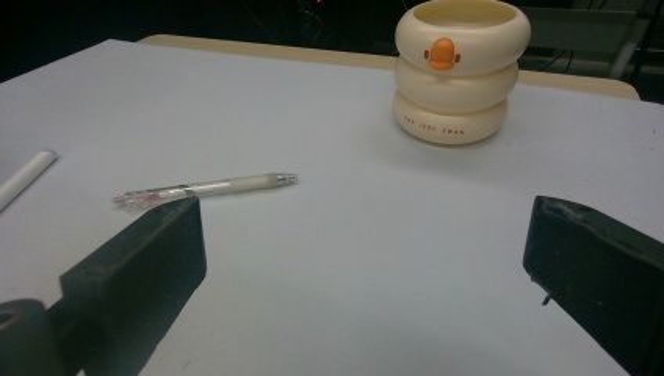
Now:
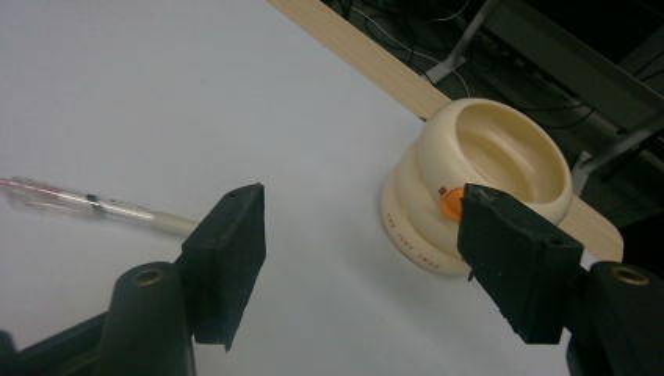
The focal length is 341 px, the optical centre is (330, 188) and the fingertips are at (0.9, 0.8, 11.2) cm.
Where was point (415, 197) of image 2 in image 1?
[415, 83]
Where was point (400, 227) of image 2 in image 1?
[417, 119]
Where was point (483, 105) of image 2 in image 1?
[429, 4]
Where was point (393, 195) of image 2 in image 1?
[400, 99]
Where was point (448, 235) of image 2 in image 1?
[455, 91]
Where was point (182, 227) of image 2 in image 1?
[256, 182]
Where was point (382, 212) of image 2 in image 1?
[401, 121]
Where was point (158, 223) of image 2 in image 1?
[235, 186]
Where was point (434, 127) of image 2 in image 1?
[400, 25]
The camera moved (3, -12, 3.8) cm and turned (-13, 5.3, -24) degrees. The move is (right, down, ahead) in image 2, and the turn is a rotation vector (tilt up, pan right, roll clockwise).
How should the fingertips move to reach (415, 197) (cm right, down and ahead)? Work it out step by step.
Same point in image 1: (415, 83)
Lens distortion: small
Corrected for the turn = (415, 83) rotated by (13, -5.3, 24) degrees = (443, 39)
Disparity in y = 39 - 197 = -158 px
Pixels from centre = 39 - 188 = -149 px
Depth = (focal length × move down - pixels from centre × move ahead) / disparity = (341 × (-12) - (-149) × 3.8) / (-158) = (-4092 - (-566.2)) / (-158) = -3525.8 / (-158) = 22.3 cm
Right of the camera = (x - centre x) × depth / focal length = (415 - 330) × 22.3 / 341 = 5.6 cm
Down from the camera = (y - centre y) × depth / focal length = (197 - 188) × 22.3 / 341 = 0.6 cm
From the fingertips = (right, down, depth) - fingertips = (5.6, 0.6, 22.3) - (0.9, 0.8, 11.2) = (4.7, -0.2, 11.1) cm
Would closing now pinch that exact spot? no
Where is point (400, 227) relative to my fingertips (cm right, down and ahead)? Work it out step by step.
Same point in image 1: (417, 119)
Lens distortion: small
Corrected for the turn = (417, 119) rotated by (13, -5.3, 24) degrees = (427, 76)
Disparity in y = 76 - 227 = -151 px
Pixels from centre = 76 - 188 = -112 px
Depth = (focal length × move down - pixels from centre × move ahead) / disparity = (341 × (-12) - (-112) × 3.8) / (-151) = (-4092 - (-425.6)) / (-151) = -3666.4 / (-151) = 24.3 cm
Right of the camera = (x - centre x) × depth / focal length = (400 - 330) × 24.3 / 341 = 5.0 cm
Down from the camera = (y - centre y) × depth / focal length = (227 - 188) × 24.3 / 341 = 2.8 cm
From the fingertips = (right, down, depth) - fingertips = (5.0, 2.8, 24.3) - (0.9, 0.8, 11.2) = (4.1, 2.0, 13.1) cm
Would closing now pinch that exact spot? no
